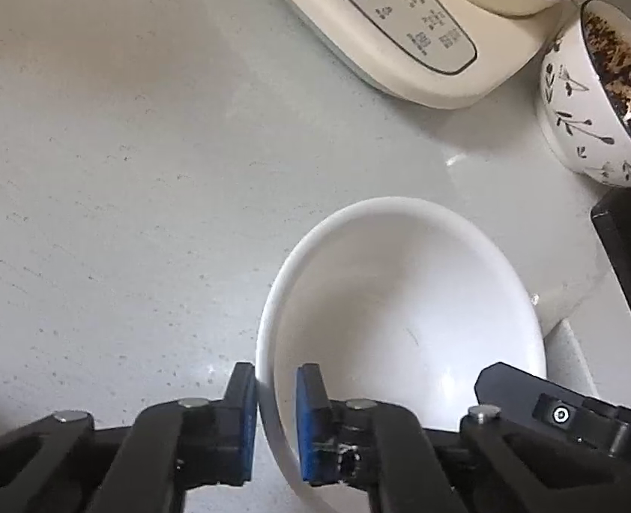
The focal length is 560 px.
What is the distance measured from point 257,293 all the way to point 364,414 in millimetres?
112

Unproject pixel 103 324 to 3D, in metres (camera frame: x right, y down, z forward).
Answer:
(-0.073, 0.024, 0.184)

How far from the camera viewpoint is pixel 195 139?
0.715ft

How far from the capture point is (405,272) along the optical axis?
8.07 inches

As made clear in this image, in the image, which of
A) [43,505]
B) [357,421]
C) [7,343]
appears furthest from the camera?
[7,343]

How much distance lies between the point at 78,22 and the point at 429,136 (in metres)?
0.177

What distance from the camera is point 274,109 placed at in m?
0.239

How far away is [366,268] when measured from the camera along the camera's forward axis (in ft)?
0.658

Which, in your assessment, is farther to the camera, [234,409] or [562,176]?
[562,176]

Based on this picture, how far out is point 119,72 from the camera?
0.210 m

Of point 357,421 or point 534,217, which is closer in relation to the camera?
point 357,421

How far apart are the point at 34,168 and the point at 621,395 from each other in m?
0.342

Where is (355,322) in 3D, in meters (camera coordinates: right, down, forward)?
(0.015, 0.024, 0.206)

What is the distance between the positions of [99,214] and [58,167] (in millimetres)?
24

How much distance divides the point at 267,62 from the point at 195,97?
4.2cm

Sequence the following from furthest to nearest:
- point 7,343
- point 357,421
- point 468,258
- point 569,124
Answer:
1. point 569,124
2. point 468,258
3. point 7,343
4. point 357,421

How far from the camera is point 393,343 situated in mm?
212

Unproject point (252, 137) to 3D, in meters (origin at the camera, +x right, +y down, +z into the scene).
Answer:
(-0.026, -0.050, 0.230)

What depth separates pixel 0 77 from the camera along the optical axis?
185mm

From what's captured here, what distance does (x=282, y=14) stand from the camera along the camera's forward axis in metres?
0.255

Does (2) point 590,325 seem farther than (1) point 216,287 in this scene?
Yes

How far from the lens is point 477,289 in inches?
7.94

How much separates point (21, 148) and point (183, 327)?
0.090 m
